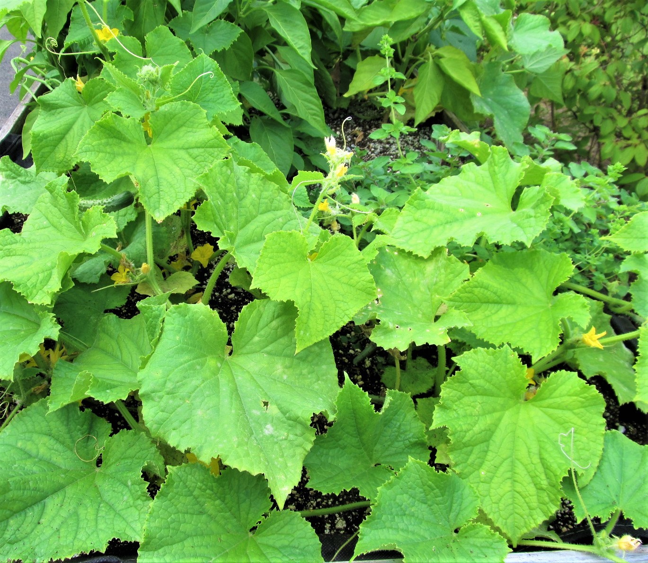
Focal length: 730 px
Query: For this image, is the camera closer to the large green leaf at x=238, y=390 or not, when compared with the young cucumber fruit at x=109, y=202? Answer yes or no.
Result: Yes
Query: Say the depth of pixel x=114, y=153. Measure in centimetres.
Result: 79.8 centimetres
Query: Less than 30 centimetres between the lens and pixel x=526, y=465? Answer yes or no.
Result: No
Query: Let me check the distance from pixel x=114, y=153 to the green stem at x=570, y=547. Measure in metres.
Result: 0.641 metres
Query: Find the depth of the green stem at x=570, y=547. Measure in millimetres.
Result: 768 millimetres
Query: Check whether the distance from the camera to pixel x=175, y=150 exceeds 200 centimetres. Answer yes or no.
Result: No
